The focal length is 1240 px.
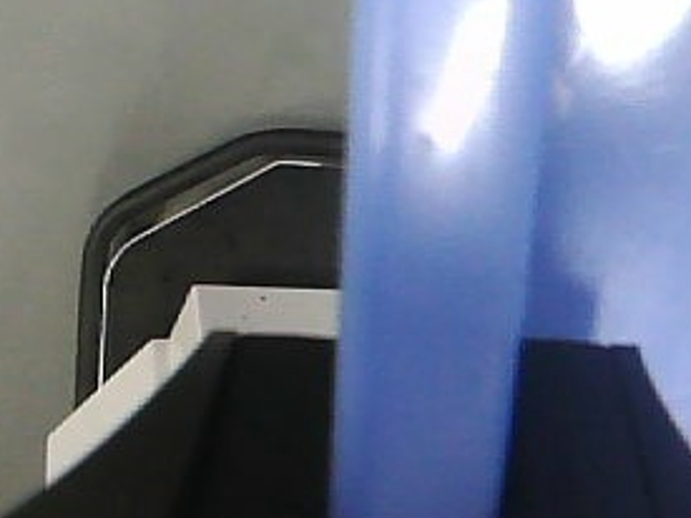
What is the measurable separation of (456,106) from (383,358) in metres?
0.019

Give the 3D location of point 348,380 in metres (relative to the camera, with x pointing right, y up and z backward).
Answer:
(0.000, -0.009, -0.090)

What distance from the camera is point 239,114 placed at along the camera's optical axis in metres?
1.095

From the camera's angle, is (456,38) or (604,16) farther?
(604,16)

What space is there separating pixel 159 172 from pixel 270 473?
979 millimetres

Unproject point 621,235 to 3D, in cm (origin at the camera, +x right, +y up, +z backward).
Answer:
(3.6, 0.3, -15.9)

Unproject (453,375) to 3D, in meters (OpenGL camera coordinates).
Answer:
(0.008, -0.008, -0.091)

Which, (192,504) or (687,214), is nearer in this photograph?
(192,504)

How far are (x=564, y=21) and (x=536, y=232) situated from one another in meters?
0.029

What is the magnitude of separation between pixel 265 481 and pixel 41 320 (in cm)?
97.3

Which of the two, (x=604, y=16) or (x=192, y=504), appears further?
(x=604, y=16)

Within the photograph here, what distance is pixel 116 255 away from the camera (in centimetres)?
100.0

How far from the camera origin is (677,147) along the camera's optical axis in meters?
0.155

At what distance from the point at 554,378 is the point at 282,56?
970mm

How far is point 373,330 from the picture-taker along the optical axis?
9.0cm

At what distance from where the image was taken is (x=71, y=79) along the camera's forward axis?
3.133 ft

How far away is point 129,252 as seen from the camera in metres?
0.998

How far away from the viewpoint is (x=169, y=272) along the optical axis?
39.30 inches

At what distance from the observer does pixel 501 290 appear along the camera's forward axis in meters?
0.094

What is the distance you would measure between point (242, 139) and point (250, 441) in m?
0.996

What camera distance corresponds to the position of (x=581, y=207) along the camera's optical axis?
15.9 cm
